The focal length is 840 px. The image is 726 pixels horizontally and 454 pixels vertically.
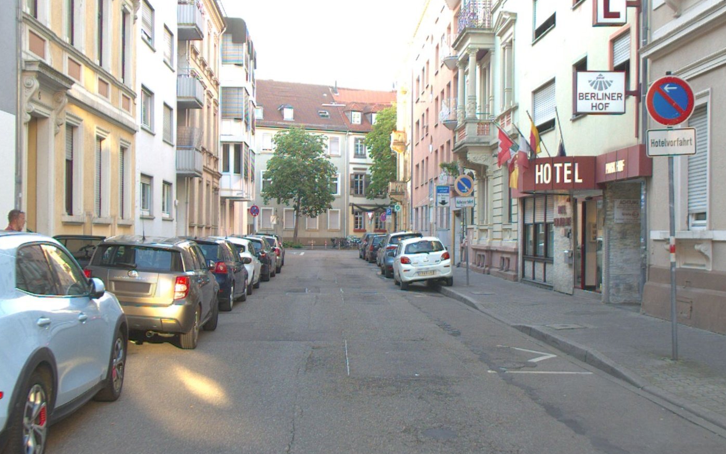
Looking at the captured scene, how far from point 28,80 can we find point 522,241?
15.8 m

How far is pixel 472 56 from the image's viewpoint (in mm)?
30707

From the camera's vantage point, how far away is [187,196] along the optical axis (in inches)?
1368

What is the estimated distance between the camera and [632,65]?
17185 mm

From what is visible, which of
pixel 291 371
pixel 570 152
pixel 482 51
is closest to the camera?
pixel 291 371

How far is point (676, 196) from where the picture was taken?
14829 millimetres

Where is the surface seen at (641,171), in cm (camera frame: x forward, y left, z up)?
(1606, -531, 101)

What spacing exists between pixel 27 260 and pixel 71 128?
1434cm

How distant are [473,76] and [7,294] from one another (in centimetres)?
2669

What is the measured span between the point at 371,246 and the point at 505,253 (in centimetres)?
1858

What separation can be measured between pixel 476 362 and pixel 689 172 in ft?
20.6

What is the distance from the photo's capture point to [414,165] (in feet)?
189

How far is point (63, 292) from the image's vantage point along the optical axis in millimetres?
6407

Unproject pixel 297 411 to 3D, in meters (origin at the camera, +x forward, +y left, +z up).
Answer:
(7.32, 0.57, -1.54)

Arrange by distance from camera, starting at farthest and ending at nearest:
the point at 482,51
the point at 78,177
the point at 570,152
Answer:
the point at 482,51 > the point at 570,152 > the point at 78,177

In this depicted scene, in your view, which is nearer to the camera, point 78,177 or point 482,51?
point 78,177

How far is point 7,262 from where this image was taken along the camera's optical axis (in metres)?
5.50

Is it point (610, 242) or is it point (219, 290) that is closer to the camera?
point (219, 290)

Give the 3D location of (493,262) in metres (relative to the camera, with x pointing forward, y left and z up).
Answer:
(30.52, -4.75, -1.22)

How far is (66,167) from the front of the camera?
18.5 meters

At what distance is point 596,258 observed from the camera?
2103 cm

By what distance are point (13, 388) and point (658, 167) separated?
522 inches

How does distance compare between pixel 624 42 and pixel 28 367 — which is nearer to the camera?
pixel 28 367
